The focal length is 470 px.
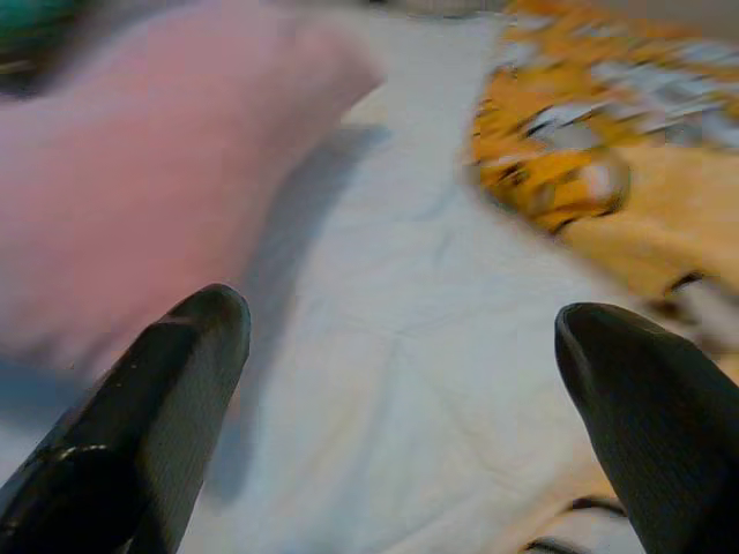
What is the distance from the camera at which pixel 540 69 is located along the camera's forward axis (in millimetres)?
696

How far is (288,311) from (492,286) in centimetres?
13.7

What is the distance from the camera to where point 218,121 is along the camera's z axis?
251mm

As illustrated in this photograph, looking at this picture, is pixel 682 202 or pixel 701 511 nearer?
pixel 701 511

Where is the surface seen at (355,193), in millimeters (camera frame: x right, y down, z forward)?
(-10, -67, 400)

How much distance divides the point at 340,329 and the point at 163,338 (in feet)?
0.688

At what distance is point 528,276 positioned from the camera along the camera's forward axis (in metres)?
0.328

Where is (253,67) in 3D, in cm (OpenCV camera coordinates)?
(-6.9, -12.6, 28.7)

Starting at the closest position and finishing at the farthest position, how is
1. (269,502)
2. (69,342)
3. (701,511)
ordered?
(701,511) < (69,342) < (269,502)

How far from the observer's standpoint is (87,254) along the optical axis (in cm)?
18.9

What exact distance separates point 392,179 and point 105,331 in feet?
0.961

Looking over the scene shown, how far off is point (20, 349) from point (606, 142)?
500 millimetres

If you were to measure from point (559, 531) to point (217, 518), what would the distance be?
141 millimetres

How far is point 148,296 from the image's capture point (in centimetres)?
18.8

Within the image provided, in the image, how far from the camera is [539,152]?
430 millimetres

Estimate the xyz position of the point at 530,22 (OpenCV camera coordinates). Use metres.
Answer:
(0.326, -0.500, 0.934)

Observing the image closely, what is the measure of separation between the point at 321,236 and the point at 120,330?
0.188 m

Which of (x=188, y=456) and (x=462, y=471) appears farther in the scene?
(x=462, y=471)

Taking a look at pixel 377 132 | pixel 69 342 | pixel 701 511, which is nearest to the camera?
pixel 701 511

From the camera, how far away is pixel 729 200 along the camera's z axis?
30.3 cm

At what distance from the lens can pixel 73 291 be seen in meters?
0.183

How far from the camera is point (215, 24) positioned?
295mm
